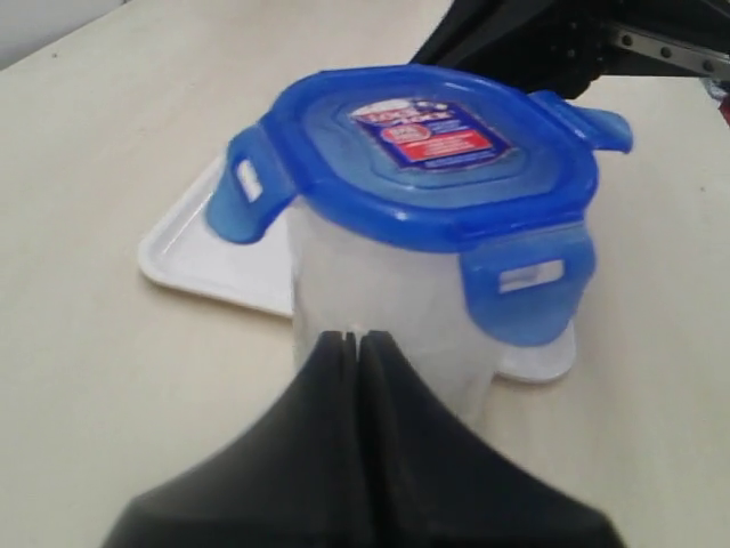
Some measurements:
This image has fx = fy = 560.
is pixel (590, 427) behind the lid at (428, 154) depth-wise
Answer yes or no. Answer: yes
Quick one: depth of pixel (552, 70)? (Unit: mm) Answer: 240 millimeters
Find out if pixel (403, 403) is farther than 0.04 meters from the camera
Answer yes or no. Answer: yes
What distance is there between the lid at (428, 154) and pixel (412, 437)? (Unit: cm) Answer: 7.8 centimeters
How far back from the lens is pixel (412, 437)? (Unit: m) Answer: 0.075 meters
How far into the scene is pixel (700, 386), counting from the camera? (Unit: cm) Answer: 30.6 centimeters
